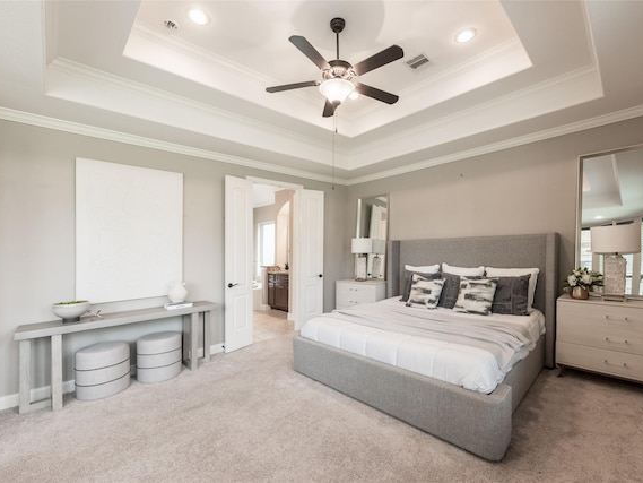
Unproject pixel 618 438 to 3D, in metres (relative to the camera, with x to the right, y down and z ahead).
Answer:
(2.07, 1.37, 2.04)

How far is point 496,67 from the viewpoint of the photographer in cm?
282

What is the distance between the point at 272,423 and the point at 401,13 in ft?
11.0

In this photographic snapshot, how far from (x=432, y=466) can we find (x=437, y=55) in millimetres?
3342

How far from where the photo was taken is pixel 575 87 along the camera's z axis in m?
2.76

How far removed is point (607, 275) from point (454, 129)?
87.2 inches

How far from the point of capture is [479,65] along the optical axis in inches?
115

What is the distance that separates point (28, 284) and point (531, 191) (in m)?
5.33

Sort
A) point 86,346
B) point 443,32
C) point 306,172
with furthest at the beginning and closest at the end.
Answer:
point 306,172, point 86,346, point 443,32

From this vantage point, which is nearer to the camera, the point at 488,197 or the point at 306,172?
the point at 488,197

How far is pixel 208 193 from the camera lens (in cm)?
402

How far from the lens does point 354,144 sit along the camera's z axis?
4581 millimetres

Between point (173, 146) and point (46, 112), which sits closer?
point (46, 112)

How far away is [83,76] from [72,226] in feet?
4.61

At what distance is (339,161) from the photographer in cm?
485

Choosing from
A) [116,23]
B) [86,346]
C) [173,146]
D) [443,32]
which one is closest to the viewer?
[116,23]

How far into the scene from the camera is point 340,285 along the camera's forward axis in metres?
5.10

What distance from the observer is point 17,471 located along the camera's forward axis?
75.5 inches

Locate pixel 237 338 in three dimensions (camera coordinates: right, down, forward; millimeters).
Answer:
(-1121, 1313, 4117)

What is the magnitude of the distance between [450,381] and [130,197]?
11.7 feet

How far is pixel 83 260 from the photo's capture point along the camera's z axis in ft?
10.2

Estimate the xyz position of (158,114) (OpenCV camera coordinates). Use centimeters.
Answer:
(-164, -128, 311)

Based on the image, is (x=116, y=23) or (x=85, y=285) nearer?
(x=116, y=23)
